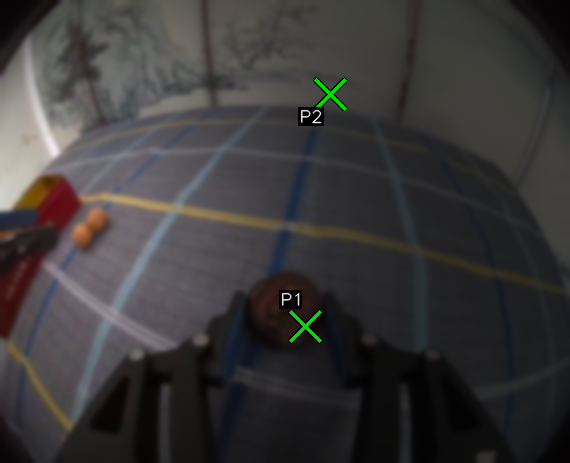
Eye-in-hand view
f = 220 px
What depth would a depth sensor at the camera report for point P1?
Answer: 9.5 cm.
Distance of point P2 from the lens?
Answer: 43.0 cm.
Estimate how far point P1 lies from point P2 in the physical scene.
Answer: 52.6 cm.
